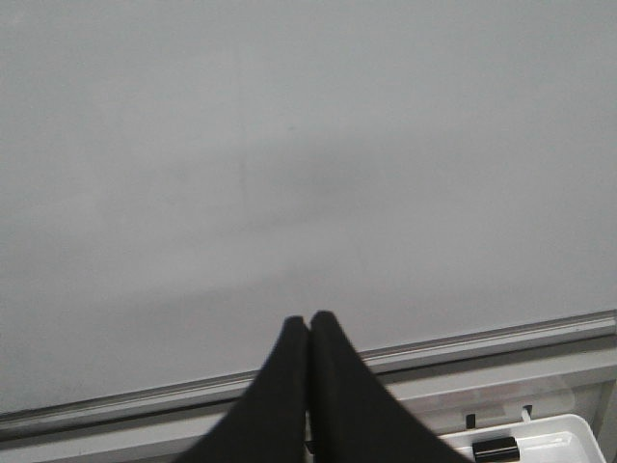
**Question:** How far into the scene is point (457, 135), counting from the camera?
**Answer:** 195 mm

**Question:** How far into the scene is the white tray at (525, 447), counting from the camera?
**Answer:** 352 mm

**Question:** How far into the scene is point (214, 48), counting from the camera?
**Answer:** 170 mm

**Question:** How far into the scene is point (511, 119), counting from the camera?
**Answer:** 192 mm

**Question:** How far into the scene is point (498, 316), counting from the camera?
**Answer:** 267 mm

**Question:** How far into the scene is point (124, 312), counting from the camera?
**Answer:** 245 mm

